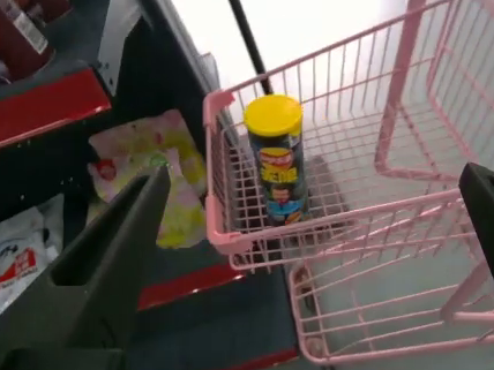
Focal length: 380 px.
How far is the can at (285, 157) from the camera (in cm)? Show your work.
True size ≈ 5.8 cm
Opposite edges: (257, 164), (303, 153)
Apparent size = √((303 - 257)² + (164 - 153)²) = 47 px
Depth = focal length × true size / apparent size = 380 × 5.8 / 47 = 46.9 cm
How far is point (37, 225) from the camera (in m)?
0.799
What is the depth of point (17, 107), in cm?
37.8
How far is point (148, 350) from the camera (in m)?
1.043
